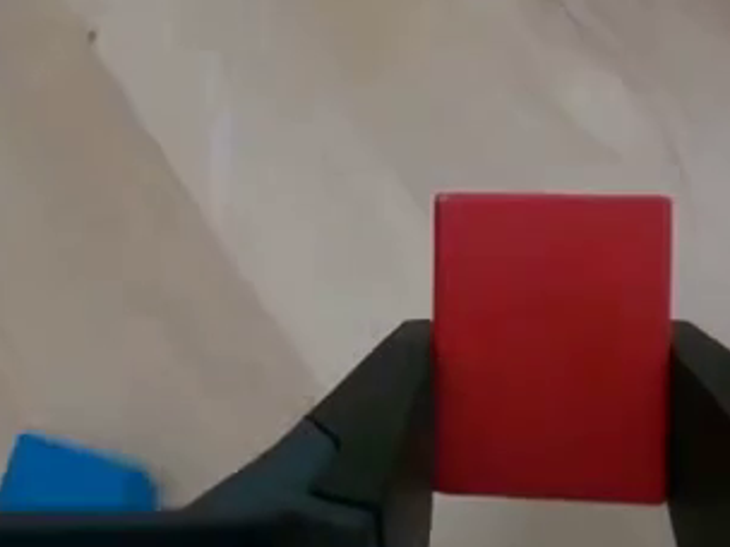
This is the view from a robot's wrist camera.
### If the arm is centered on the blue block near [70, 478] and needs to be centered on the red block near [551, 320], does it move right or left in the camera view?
Right.

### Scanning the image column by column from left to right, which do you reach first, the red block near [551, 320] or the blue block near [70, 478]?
The blue block.

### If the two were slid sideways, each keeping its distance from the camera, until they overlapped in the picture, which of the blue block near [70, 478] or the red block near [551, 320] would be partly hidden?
The blue block.

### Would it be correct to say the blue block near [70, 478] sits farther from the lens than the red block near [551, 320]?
Yes.

